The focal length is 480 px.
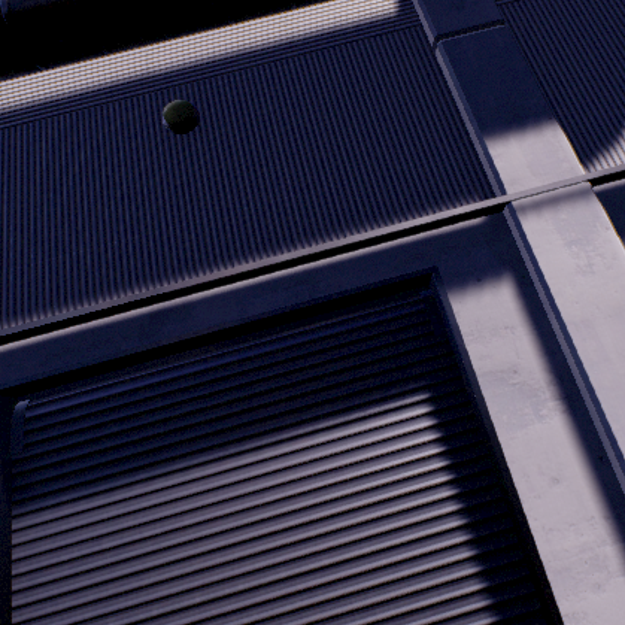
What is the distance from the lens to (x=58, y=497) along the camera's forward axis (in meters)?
5.49

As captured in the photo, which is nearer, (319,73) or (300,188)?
(300,188)

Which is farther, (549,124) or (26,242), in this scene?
(26,242)

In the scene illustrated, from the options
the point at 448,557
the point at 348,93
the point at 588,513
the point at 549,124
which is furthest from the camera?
the point at 348,93

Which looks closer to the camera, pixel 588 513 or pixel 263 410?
pixel 588 513

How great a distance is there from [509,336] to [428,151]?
2.44 m

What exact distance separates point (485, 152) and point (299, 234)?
2.41 m

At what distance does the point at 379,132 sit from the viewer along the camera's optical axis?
5.79 metres

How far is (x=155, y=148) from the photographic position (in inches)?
244

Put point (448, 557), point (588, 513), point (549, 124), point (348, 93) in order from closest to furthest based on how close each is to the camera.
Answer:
1. point (588, 513)
2. point (448, 557)
3. point (549, 124)
4. point (348, 93)

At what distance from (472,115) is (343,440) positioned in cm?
406

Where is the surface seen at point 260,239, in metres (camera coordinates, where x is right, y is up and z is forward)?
(-0.59, 0.89, 5.63)

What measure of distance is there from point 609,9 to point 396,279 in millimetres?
4939

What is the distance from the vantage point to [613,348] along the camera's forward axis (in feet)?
14.8

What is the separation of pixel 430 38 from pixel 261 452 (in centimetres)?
562

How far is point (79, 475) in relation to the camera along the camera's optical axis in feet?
18.1

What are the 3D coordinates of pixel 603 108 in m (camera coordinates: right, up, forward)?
(3.65, 2.57, 5.42)

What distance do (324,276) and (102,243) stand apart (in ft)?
8.94

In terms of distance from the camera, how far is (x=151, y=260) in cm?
576

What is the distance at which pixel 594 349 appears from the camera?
4541 mm

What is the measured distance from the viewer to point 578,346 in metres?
4.57

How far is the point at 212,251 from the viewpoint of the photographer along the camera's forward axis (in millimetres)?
5674

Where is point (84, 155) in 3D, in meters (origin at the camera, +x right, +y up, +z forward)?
(-2.93, 2.07, 6.31)
